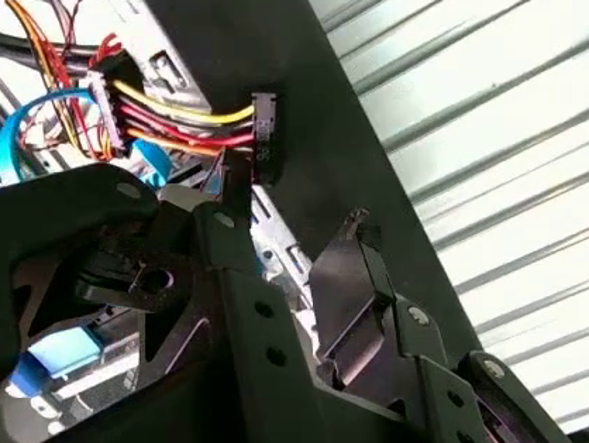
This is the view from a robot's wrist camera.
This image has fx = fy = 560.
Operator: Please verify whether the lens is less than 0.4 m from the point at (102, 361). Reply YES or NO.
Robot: YES.
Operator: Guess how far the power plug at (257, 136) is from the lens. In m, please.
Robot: 0.146
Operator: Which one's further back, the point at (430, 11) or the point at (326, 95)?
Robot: point at (430, 11)
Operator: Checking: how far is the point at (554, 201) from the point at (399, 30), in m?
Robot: 0.148
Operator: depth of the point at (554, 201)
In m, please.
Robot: 0.361
